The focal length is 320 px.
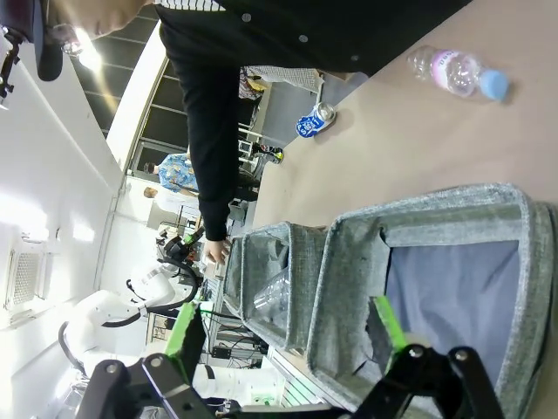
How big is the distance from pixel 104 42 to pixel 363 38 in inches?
267.66

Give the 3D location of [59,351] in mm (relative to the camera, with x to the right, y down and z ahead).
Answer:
(-2987, 1842, 3242)

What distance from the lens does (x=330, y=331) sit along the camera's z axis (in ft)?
1.355

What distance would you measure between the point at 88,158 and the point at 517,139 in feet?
14.598

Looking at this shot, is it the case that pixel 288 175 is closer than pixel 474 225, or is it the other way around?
pixel 474 225

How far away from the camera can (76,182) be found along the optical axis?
133.94 inches

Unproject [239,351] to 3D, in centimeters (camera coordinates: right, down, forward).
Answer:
(-33.9, 113.8, 246.0)

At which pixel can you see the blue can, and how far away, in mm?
[312, 123], 735 mm

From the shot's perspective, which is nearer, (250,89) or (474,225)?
(474,225)

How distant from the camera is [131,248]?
5.430 meters

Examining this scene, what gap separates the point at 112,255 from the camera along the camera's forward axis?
5.301m

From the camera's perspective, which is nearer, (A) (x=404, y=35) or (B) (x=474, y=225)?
(B) (x=474, y=225)

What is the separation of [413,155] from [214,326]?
222.0 cm

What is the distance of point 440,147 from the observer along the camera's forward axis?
1.201ft

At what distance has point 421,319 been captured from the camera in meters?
0.334

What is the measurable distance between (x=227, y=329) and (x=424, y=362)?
2.801 meters

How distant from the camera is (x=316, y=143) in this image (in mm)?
777

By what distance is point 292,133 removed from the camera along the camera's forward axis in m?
3.924
